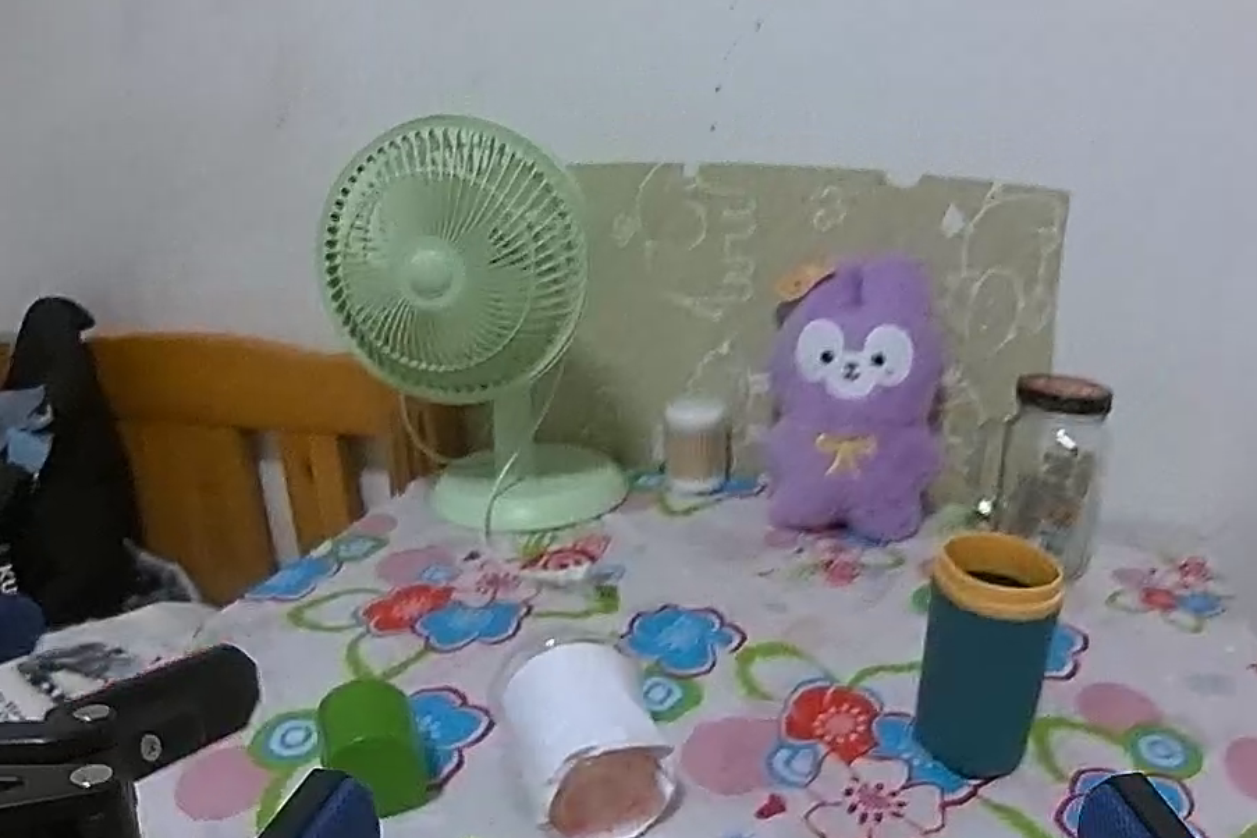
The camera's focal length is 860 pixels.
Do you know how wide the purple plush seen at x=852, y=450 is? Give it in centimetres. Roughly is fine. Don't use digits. Thirteen centimetres.
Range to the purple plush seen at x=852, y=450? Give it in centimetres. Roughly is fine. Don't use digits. Sixty-five centimetres.
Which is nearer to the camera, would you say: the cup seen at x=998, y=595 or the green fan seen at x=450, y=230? The cup.
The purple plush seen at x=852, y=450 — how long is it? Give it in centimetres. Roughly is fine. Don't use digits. Twenty-two centimetres.
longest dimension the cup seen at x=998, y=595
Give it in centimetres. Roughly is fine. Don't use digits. Twelve centimetres.
